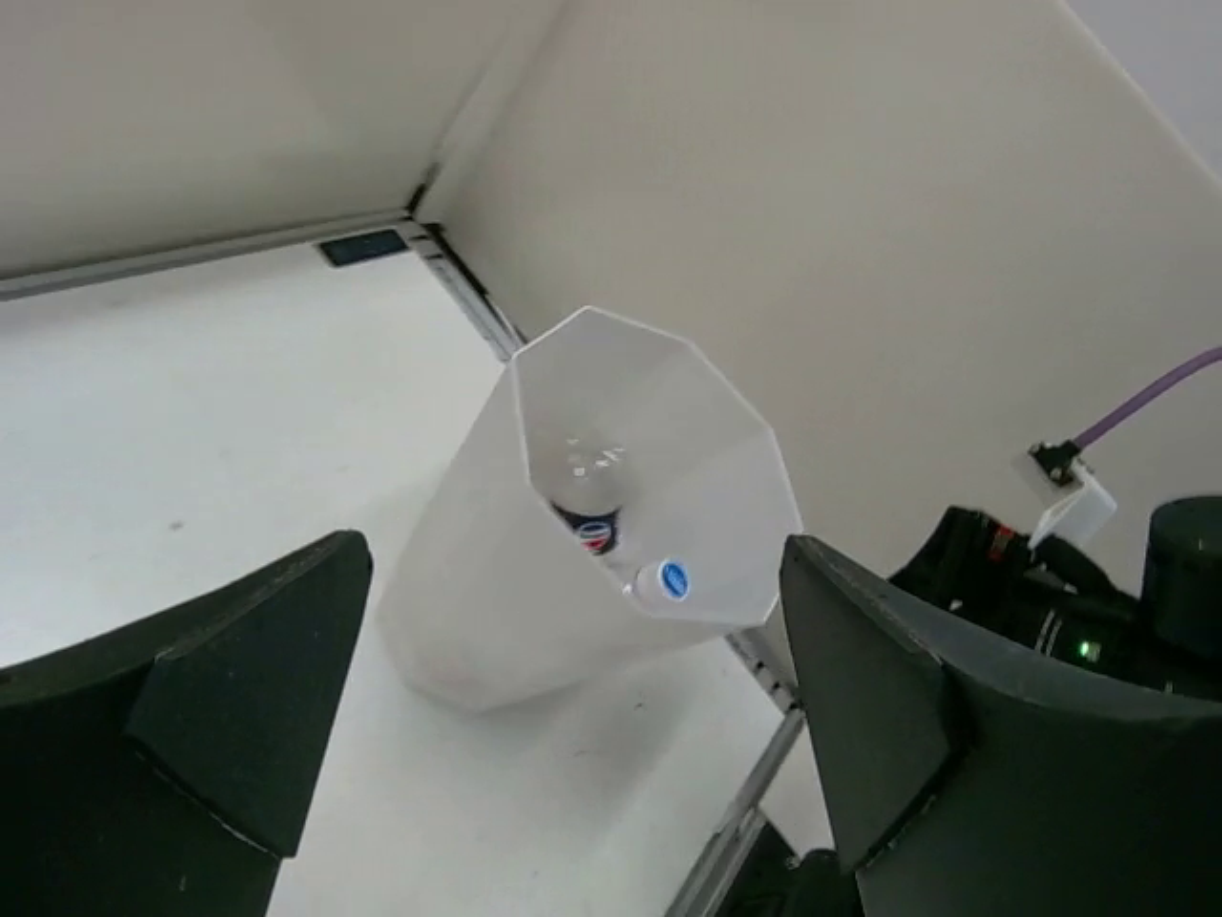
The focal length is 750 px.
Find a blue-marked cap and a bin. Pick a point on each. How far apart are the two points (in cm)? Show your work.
Blue-marked cap: at (671, 577), depth ≈ 50.8 cm
Bin: at (497, 612), depth ≈ 45.9 cm
Offset across the image ≈ 11.2 cm
Depth offset = 50.8 - 45.9 = 4.9 cm
Total distance = √(offset across the image² + depth offset²) = √(11.2² + 4.9²) = 12.2 cm
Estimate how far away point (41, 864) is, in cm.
6.7
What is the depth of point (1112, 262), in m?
0.563
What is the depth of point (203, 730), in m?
0.091
